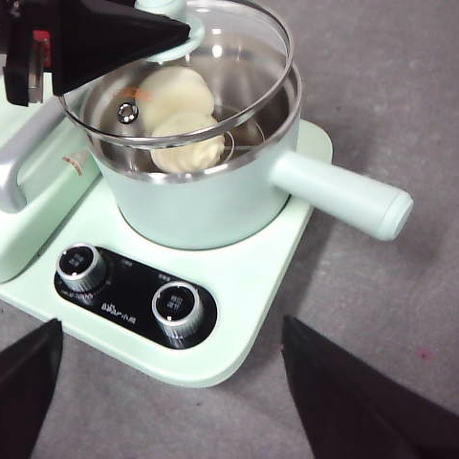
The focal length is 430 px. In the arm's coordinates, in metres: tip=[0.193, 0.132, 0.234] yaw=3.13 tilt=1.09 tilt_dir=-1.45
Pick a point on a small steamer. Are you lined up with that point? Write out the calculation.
Small steamer: at (210, 191)
Going straight down, the gripper lands: below the picture
Gap right in the picture ~ 0.003 m
Gap up in the picture ~ 0.139 m
Picture right, in the arm's axes = (cos(yaw), sin(yaw)) = (cos(3.13), sin(3.13)) = (-1.000, 0.012)
Picture up, in the arm's axes = (-sin(yaw), cos(yaw)) = (-0.012, -1.000)
Move = gap right * picture right + gap up * picture up = 0.003 * (-1.000, 0.012) + 0.139 * (-0.012, -1.000) = (-0.005, -0.139) m
Target = tip + move = (0.193, 0.132) + (-0.005, -0.139) = (0.188, -0.007) m
Distance to move = sqrt((-0.005)**2 + (-0.139)**2) = 0.139 m
Lined up (within 0.02 m)? 0.139 >= 0.02, so no
